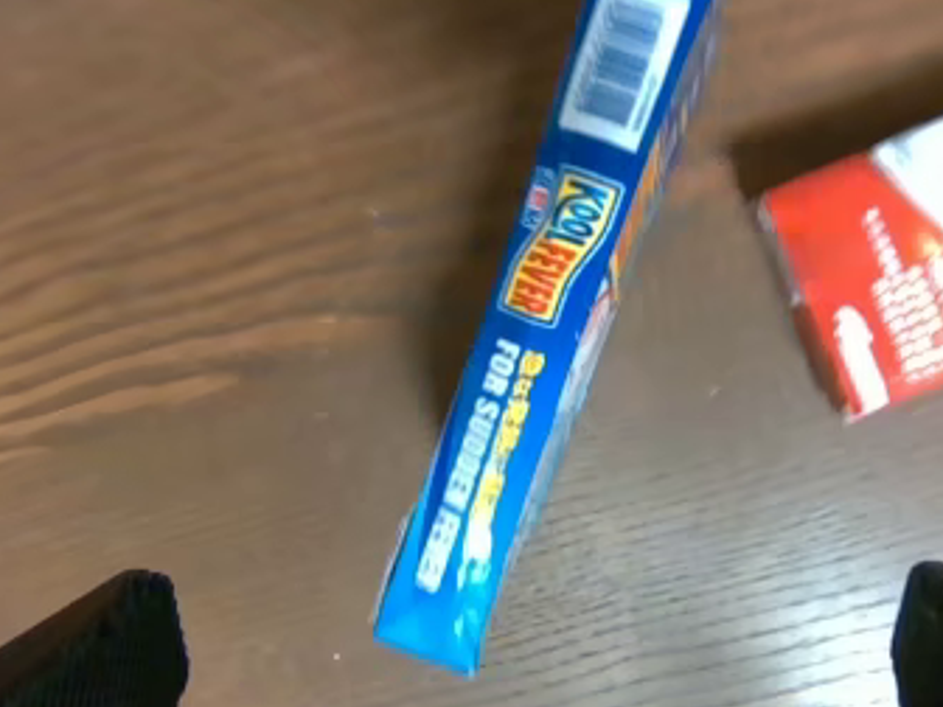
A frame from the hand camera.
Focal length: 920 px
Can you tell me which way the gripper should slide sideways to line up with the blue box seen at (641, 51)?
right
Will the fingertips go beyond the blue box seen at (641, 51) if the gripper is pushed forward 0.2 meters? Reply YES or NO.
YES
